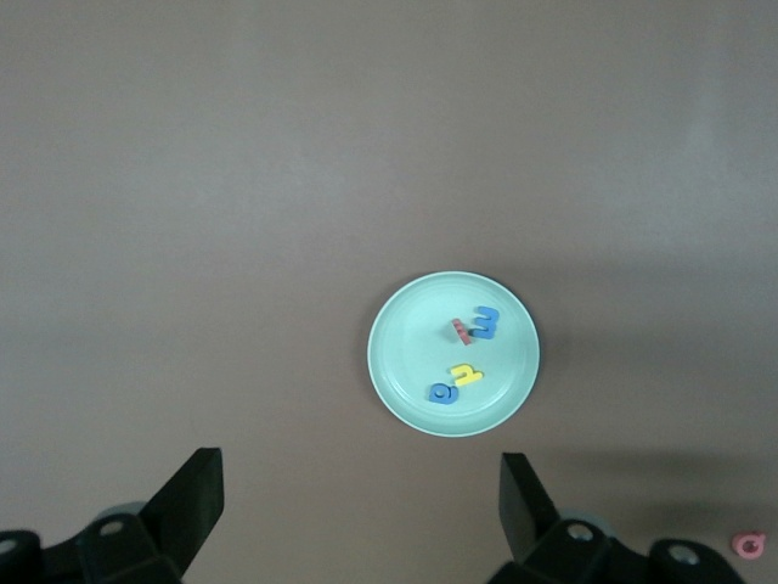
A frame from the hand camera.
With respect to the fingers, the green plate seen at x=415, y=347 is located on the right.
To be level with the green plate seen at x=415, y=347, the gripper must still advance 410 millimetres.
